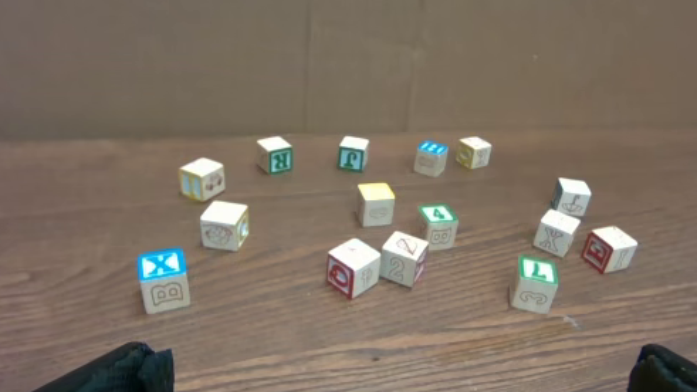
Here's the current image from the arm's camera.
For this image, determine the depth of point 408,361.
About 0.31 m
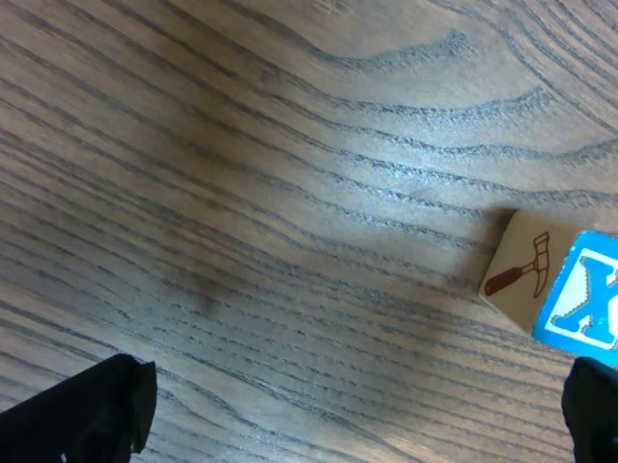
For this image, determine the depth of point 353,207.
About 0.12 m
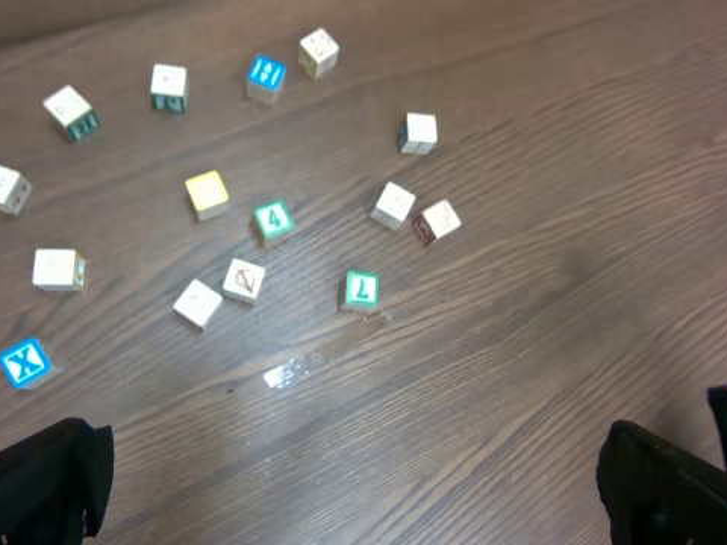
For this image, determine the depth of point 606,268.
About 0.56 m
